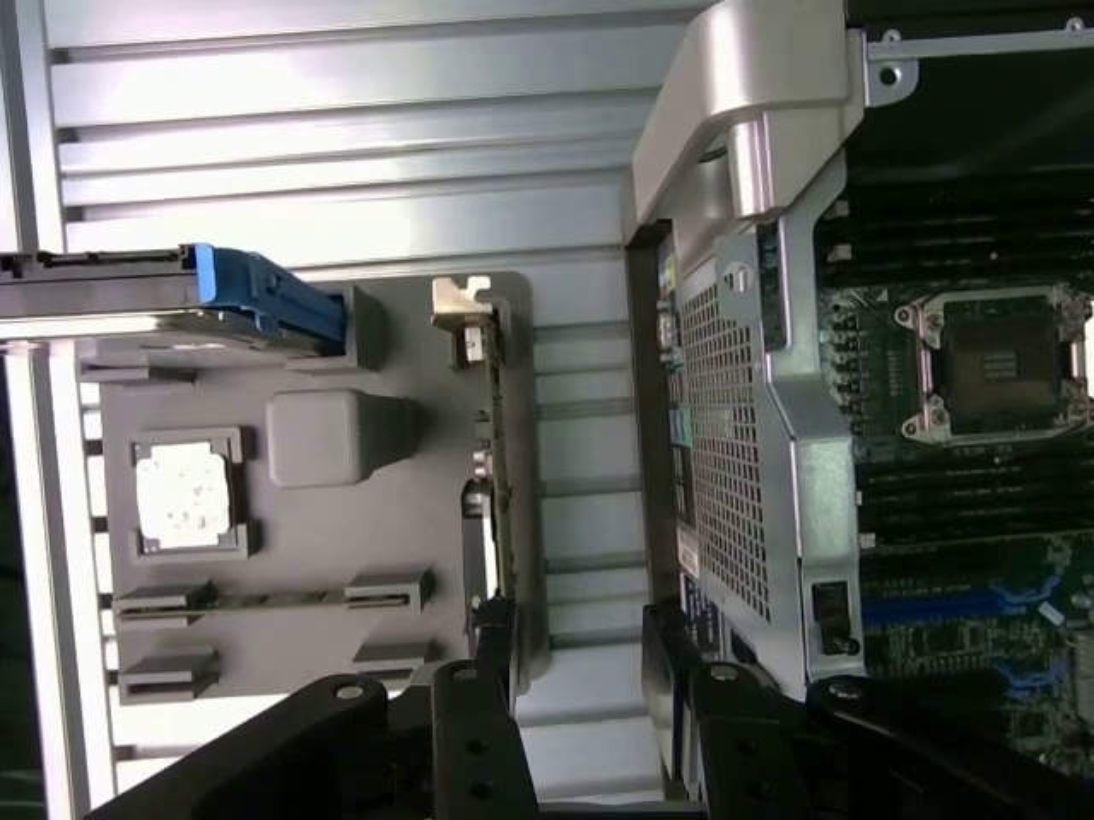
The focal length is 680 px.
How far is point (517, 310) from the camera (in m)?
0.34
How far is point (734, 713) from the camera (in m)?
0.09
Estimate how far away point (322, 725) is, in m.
0.09
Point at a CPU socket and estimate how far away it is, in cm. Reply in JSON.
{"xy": [1000, 359], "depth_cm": 33.1}
